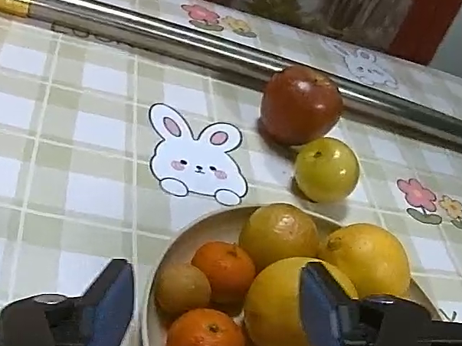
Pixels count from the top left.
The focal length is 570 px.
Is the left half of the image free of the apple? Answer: yes
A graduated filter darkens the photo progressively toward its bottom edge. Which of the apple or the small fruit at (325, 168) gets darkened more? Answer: the small fruit
